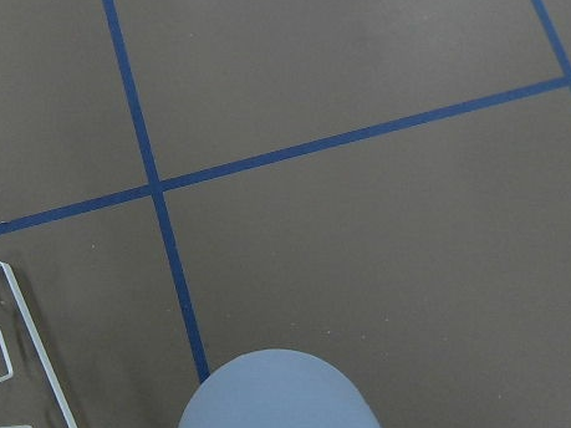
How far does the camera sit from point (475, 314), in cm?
~51 cm
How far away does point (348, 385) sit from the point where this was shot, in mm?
~184 mm
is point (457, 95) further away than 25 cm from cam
Yes
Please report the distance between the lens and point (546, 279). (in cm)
~52 cm
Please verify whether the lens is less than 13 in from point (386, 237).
No
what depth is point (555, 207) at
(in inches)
~21 in
